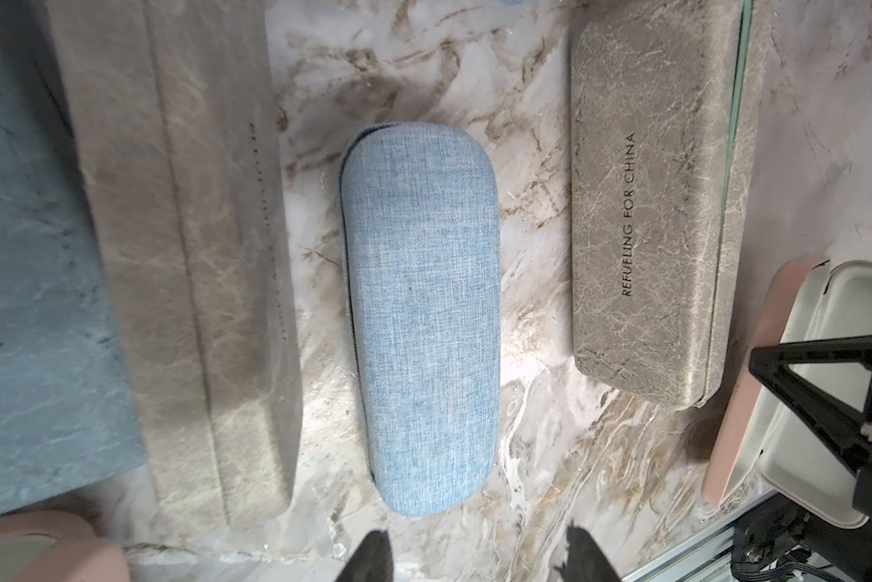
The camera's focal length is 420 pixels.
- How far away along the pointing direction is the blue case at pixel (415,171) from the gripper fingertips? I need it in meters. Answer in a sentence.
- Along the tool axis, the blue case at pixel (415,171) sits beyond the tool tip by 0.089 m.
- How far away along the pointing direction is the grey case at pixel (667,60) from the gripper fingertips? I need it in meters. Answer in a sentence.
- Along the tool axis, the grey case at pixel (667,60) sits beyond the tool tip by 0.116 m.
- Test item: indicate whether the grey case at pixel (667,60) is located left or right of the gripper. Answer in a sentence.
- To reach the grey case at pixel (667,60), the hand has to go right.
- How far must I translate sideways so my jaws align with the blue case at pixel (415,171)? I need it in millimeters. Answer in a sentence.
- Laterally, the blue case at pixel (415,171) lies away from the gripper tips by 23 mm left.
